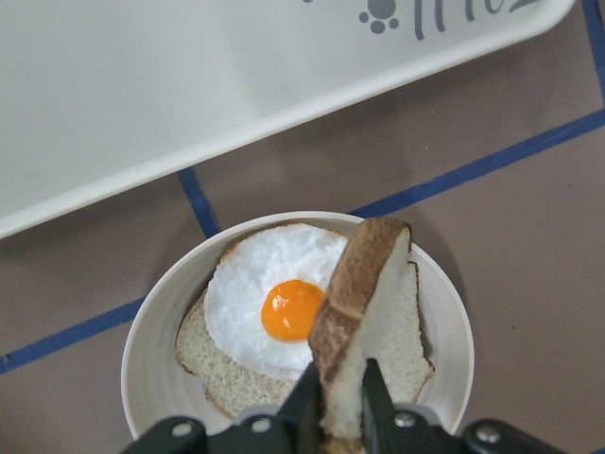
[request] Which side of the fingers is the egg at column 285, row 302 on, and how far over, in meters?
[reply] 0.022 m to the left
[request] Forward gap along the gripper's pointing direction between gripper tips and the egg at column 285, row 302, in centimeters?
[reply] approximately 6.7 cm
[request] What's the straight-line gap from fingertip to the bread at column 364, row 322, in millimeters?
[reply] approximately 33 mm
